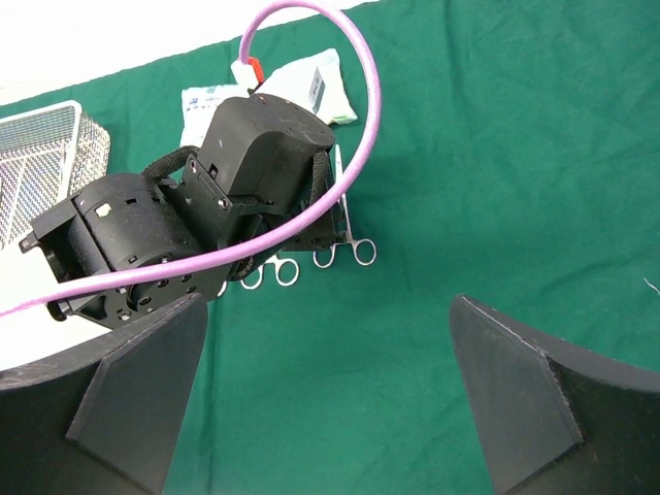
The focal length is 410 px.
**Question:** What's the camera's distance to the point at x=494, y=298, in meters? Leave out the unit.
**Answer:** 0.394

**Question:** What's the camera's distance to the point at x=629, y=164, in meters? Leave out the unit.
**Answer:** 0.396

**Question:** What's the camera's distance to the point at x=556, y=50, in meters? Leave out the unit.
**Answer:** 0.453

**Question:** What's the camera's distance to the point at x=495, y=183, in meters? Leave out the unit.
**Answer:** 0.427

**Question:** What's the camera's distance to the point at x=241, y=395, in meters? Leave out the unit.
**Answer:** 0.433

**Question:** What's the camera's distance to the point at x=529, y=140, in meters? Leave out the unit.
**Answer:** 0.430

